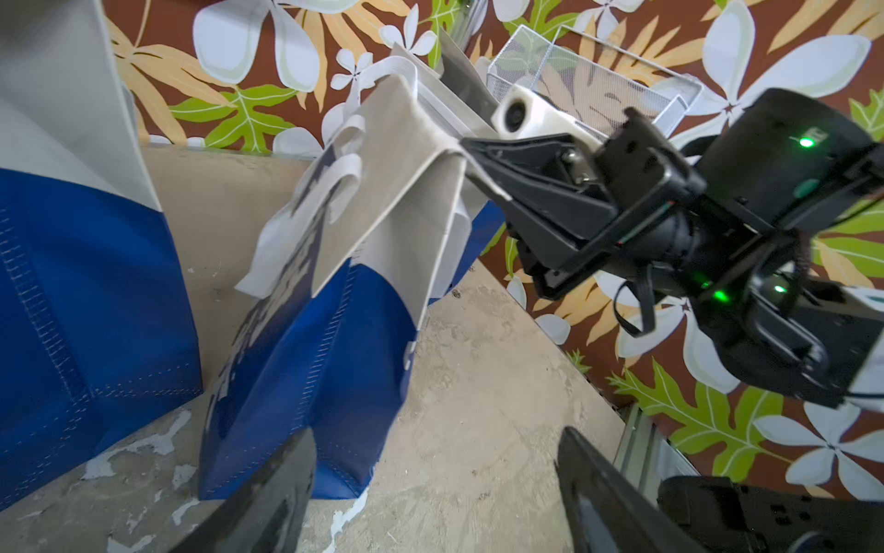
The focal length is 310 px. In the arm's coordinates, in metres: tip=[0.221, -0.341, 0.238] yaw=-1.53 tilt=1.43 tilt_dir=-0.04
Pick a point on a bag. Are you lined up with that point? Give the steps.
Bag: at (99, 361)
Going straight down, the gripper lands: below the image
Error right in the image ≈ -0.154 m
Error up in the image ≈ 0.074 m
Image right, in the arm's axes = (cos(yaw), sin(yaw)) = (cos(-1.53), sin(-1.53)) = (0.041, -0.999)
Image up, in the arm's axes = (-sin(yaw), cos(yaw)) = (0.999, 0.041)
Move = error right × image right + error up × image up = -0.154 × (0.041, -0.999) + 0.074 × (0.999, 0.041) = (0.068, 0.157) m
Target = tip + move = (0.221, -0.341) + (0.068, 0.157) = (0.289, -0.184) m
Distance to move = √(0.068² + 0.157²) = 0.171 m
Lined up (within 0.02 m)? 0.171 ≥ 0.02, so no
